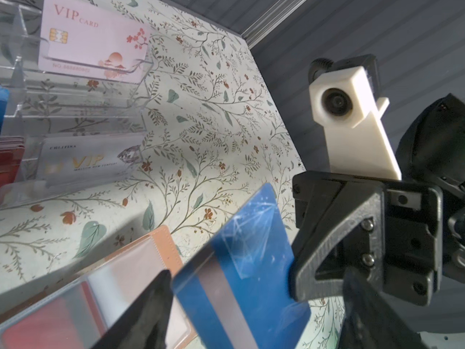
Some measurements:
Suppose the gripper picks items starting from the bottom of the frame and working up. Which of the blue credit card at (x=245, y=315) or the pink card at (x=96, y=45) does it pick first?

the blue credit card

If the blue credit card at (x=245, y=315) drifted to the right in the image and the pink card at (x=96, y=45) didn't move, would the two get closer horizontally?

no

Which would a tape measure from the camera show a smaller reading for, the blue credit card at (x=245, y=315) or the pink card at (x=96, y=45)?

the blue credit card

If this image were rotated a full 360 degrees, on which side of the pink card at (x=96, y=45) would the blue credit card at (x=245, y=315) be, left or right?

right

